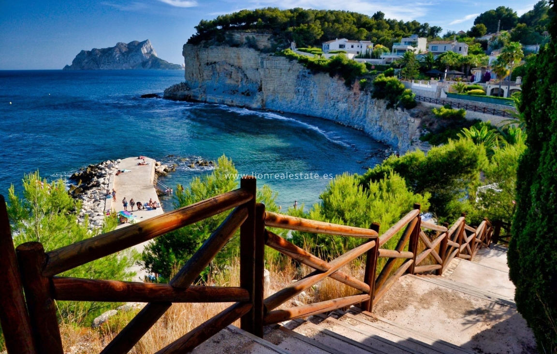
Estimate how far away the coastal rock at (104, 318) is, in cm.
421.5
